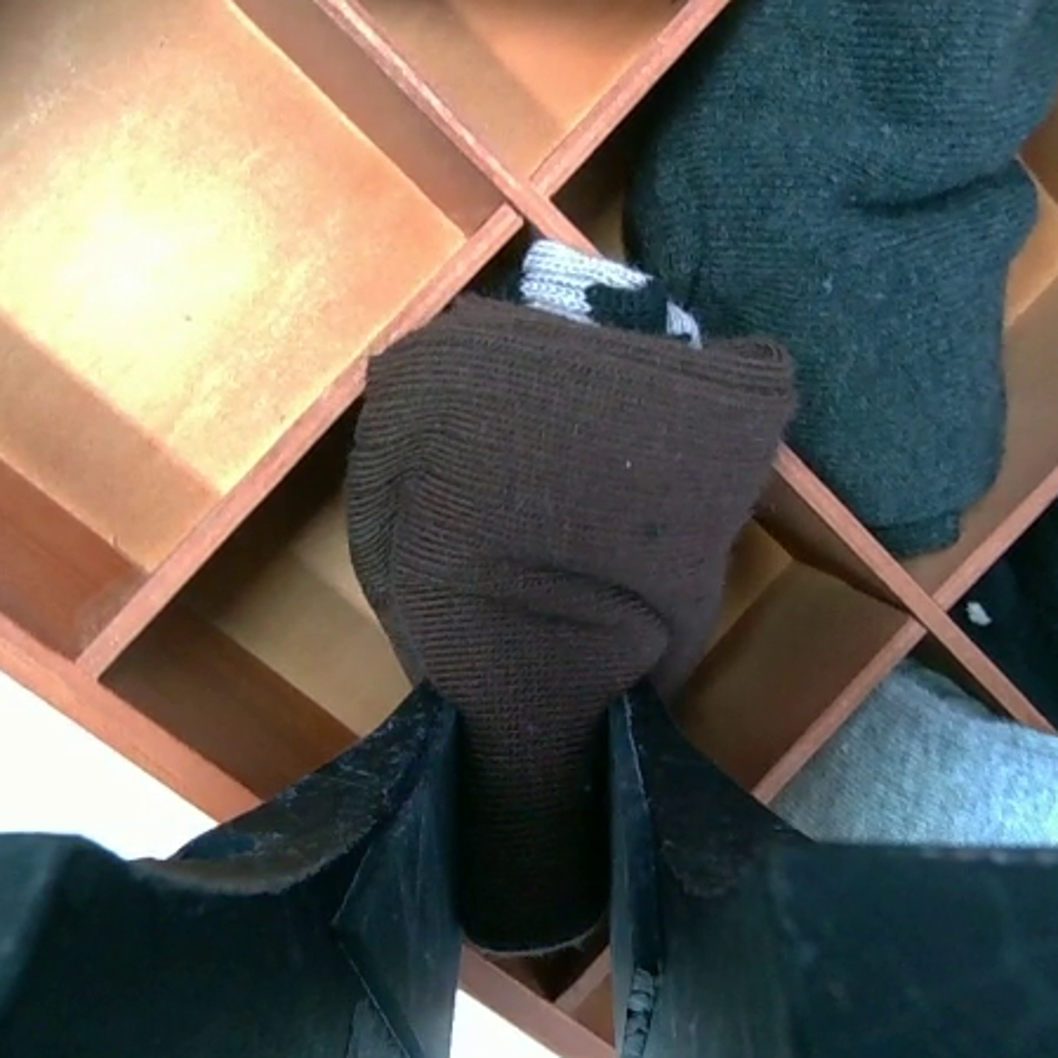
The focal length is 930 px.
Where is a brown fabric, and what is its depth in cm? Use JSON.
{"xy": [552, 481], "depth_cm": 10.3}
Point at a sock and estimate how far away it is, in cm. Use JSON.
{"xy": [924, 766], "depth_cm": 13.1}
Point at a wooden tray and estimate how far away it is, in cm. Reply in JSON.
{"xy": [118, 236], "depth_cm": 14.5}
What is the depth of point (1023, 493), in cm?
13.8
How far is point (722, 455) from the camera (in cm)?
10.5
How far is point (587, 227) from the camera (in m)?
0.155
